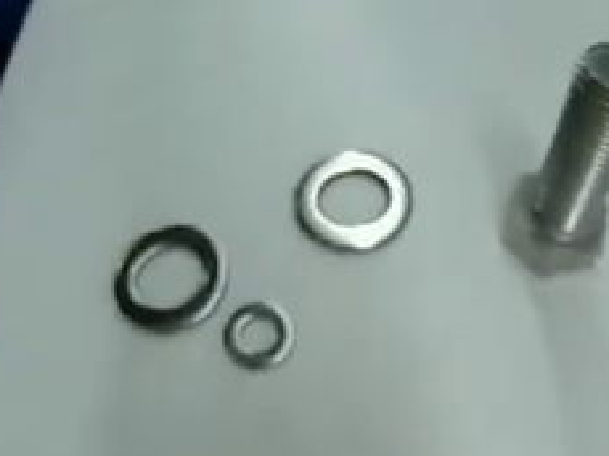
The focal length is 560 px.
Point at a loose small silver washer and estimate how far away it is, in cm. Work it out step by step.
Location: (258, 332)
Opposite edges: (225, 343), (291, 326)
Apparent size = √((291 − 225)² + (343 − 326)²) = 68 px
Actual size ≈ 1.9 cm
Distance = focal length × actual size ÷ apparent size = 560 × 1.9 ÷ 68 = 15.6 cm
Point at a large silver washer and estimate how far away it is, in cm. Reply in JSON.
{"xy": [356, 197], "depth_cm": 17.5}
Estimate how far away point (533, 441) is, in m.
0.130
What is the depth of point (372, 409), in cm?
13.9
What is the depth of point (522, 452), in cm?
12.9
